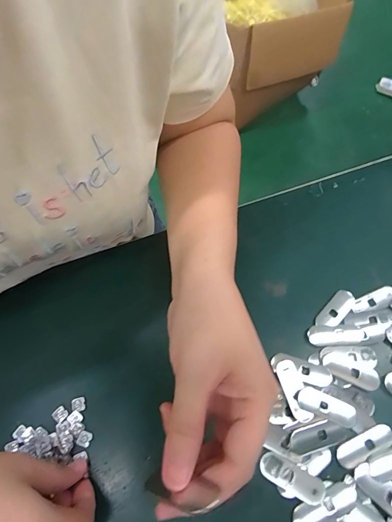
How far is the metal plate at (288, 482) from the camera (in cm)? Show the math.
Endpoints: (259, 461), (323, 499)
Real span: about 5.6 cm
Apparent span = sqrt((323 - 259)^2 + (499 - 461)^2) = 74 px
Focal length: about 340 px
Depth = focal length * real span / apparent span = 340 * 5.6 / 74 = 25.7 cm
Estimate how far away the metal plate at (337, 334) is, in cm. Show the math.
Endpoints: (307, 336), (366, 334)
Real span: about 5.4 cm
Apparent span = sqrt((366 - 307)^2 + (336 - 334)^2) = 59 px
Depth = focal length * real span / apparent span = 340 * 5.4 / 59 = 31.1 cm
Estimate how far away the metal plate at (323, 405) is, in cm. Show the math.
Endpoints: (298, 394), (356, 419)
Real span: about 5.3 cm
Apparent span = sqrt((356 - 298)^2 + (419 - 394)^2) = 63 px
Depth = focal length * real span / apparent span = 340 * 5.3 / 63 = 28.6 cm
